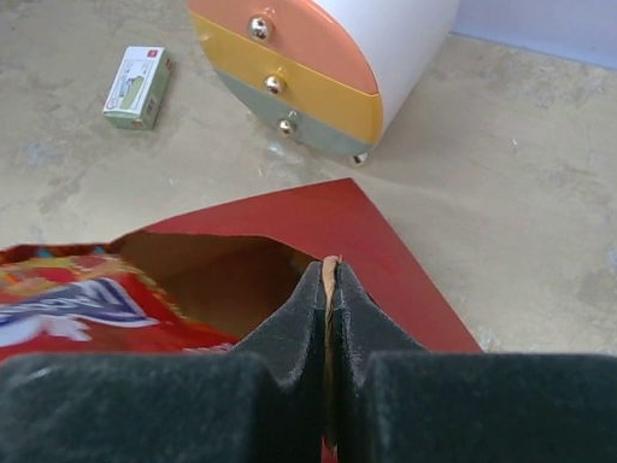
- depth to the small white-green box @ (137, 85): 62 centimeters.
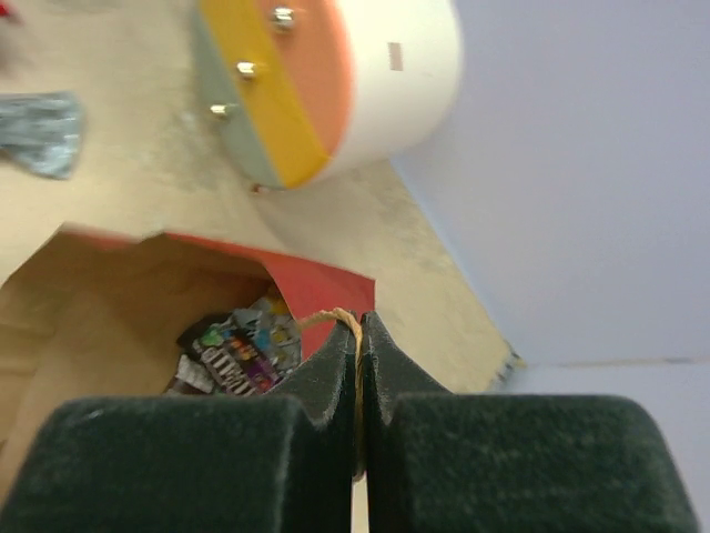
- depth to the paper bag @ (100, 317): 39 centimeters.
